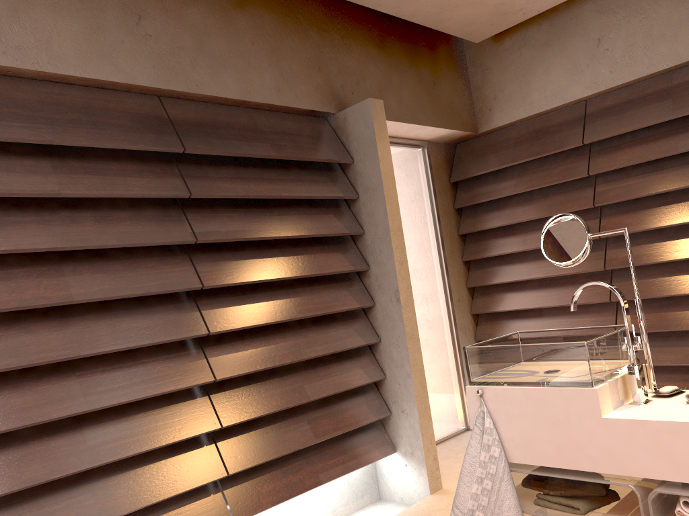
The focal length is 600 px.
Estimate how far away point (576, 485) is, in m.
1.820
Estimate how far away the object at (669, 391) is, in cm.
174.1
